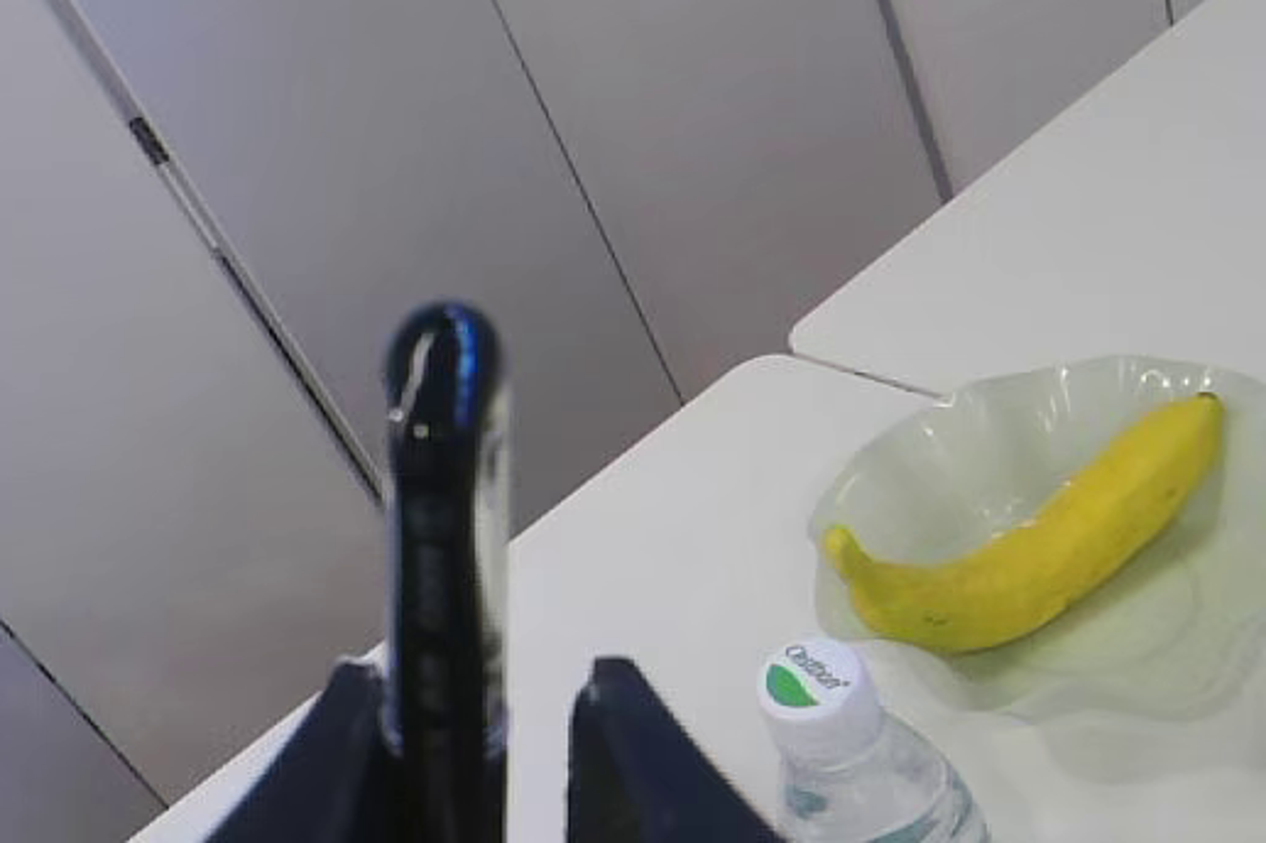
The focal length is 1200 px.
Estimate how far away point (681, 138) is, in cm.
146.2
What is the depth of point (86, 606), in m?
1.283
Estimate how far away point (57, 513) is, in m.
1.242
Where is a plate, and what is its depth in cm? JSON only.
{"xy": [973, 405], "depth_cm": 62.0}
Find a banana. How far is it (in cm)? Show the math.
Pixel: (1034, 550)
Edge pixels: (855, 608), (1200, 481)
Apparent size = sqrt((1200 - 855)^2 + (608 - 481)^2) = 368 px
True size: about 16.9 cm
Distance from the camera = focal length * true size / apparent size = 1200 * 16.9 / 368 = 55.1 cm
